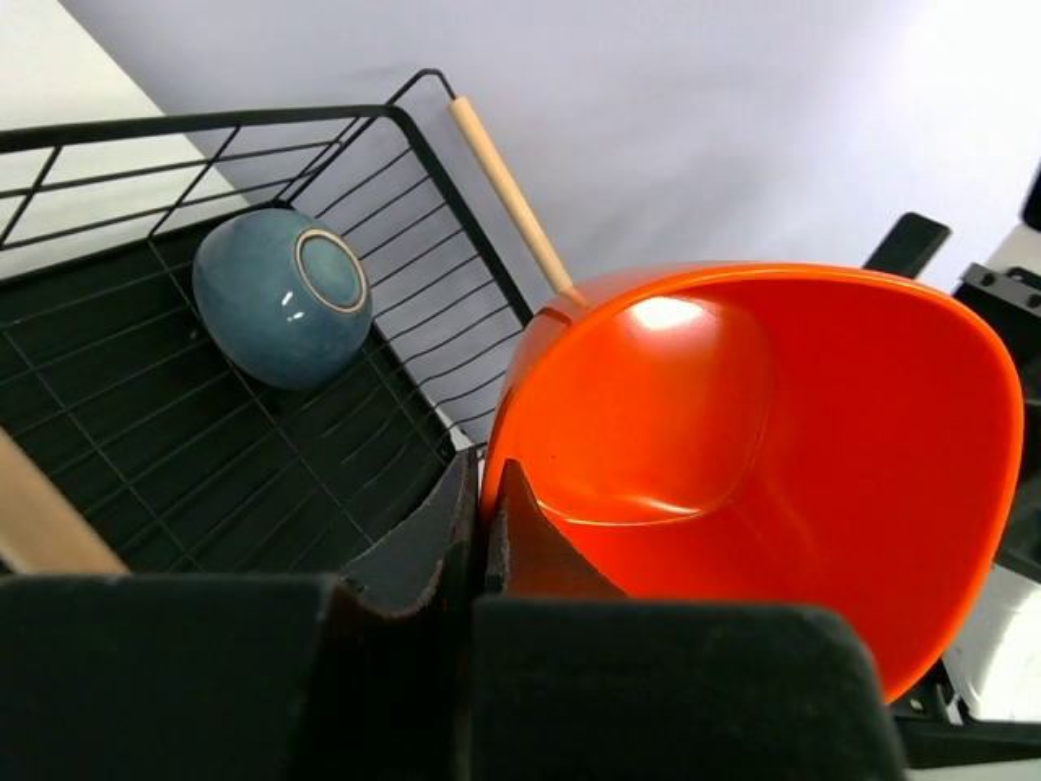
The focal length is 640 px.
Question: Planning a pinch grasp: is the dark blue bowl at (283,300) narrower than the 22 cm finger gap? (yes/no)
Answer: yes

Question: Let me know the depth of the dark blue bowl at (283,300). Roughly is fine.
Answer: ~44 cm

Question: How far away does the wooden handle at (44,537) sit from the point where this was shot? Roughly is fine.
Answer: ~17 cm

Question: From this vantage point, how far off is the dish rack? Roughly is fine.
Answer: ~43 cm

